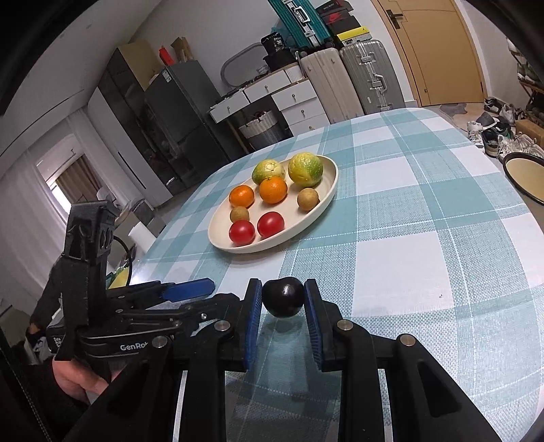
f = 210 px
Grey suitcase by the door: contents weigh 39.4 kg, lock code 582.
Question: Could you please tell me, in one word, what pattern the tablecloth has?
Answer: Checkered

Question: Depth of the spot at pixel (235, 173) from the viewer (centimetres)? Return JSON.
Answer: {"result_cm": 52.7}

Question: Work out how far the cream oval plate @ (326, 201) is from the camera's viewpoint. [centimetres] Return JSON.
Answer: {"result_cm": 19.8}

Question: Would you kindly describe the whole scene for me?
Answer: A black gripper reaches over a table covered with a blue and white cloth, holding a dark, shiny round object near its fingertips. Further back on the table is a plate of colourful round, fruit-like items. Behind the table are suitcases, white drawers, dark cabinets and a wooden door.

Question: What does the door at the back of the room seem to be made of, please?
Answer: It seems to be wood.

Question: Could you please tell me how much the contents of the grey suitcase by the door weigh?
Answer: The contents of the grey suitcase weigh 39.4 kg.

